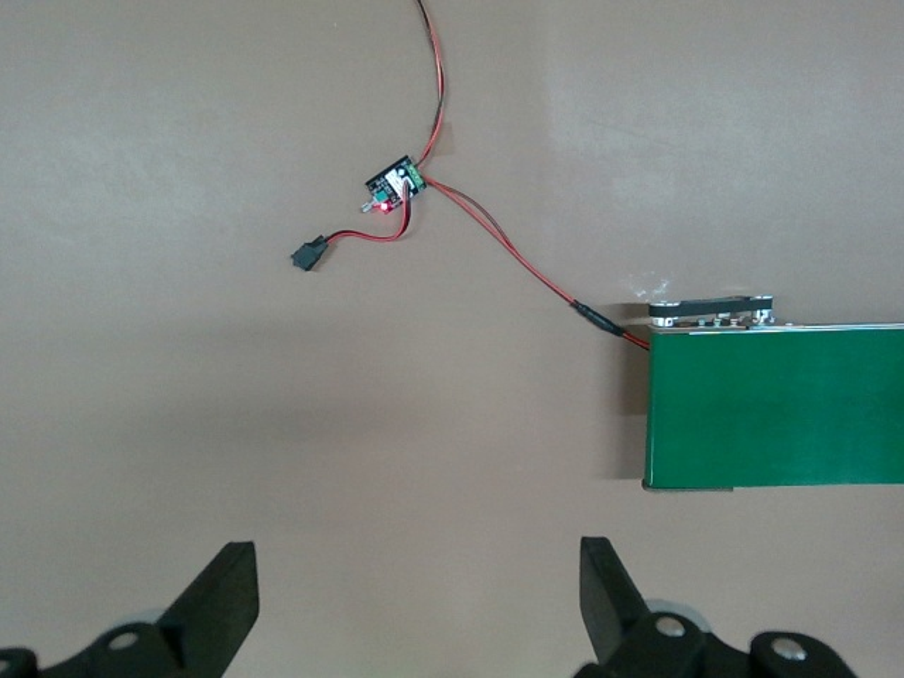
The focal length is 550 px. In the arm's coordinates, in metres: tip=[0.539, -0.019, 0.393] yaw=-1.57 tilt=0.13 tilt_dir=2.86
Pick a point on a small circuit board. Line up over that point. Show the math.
Small circuit board: at (387, 187)
Spot straight below the gripper: (460, 321)
Offset right in the picture ≈ -0.067 m
Offset up in the picture ≈ 0.132 m
Picture right, in the arm's axes = (cos(yaw), sin(yaw)) = (cos(-1.57), sin(-1.57)) = (0.001, -1.000)
Picture up, in the arm's axes = (-sin(yaw), cos(yaw)) = (1.000, 0.001)
Move = offset right · picture right + offset up · picture up = -0.067 · (0.001, -1.000) + 0.132 · (1.000, 0.001) = (0.132, 0.067) m
Target = tip + move = (0.539, -0.019) + (0.132, 0.067) = (0.671, 0.048) m
Distance to move = √(0.132² + 0.067²) = 0.148 m
Lined up to begin with (within 0.02 m)? 0.148 ≥ 0.02, so no
